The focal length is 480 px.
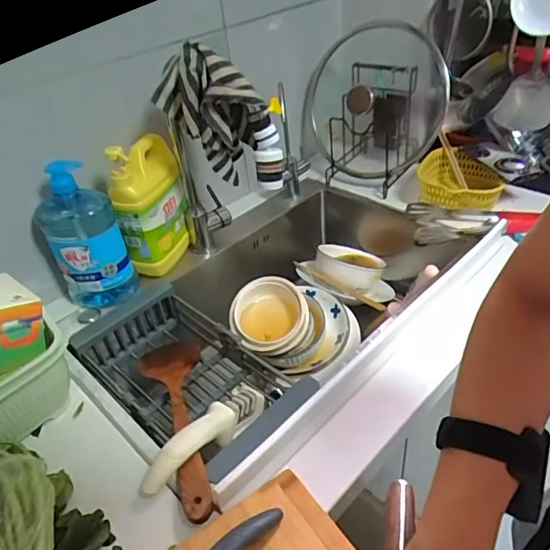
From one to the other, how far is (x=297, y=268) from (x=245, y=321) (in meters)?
0.23

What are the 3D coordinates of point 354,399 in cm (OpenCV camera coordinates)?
(10.1, 16.0, 61.8)

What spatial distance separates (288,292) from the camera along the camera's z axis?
816 mm

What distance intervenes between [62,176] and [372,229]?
2.051ft

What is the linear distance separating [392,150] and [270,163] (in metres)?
0.45

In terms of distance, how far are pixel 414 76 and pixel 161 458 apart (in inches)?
32.63

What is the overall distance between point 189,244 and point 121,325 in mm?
203

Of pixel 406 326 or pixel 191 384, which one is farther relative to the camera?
pixel 191 384

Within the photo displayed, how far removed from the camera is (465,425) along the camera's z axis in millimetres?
352

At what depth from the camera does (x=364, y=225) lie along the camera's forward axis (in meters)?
1.03

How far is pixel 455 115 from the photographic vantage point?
3.310 feet

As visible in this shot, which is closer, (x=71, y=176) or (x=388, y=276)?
(x=71, y=176)

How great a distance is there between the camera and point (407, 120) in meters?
1.04

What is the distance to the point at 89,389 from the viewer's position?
26.79 inches

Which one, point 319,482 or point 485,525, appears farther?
point 319,482

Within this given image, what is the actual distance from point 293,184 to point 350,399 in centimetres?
53.6

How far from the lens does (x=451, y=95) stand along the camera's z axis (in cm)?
94.3

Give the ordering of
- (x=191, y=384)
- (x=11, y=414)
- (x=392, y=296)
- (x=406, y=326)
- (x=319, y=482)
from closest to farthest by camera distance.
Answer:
(x=319, y=482) < (x=11, y=414) < (x=406, y=326) < (x=191, y=384) < (x=392, y=296)

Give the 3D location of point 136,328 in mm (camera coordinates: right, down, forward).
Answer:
(-246, 95, 860)

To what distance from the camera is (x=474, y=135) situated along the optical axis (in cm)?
101.9

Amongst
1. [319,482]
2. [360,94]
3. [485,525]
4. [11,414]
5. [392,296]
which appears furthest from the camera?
[392,296]

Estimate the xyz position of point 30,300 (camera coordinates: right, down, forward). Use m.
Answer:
(-0.306, 0.032, 0.605)

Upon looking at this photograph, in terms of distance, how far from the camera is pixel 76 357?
74.4cm
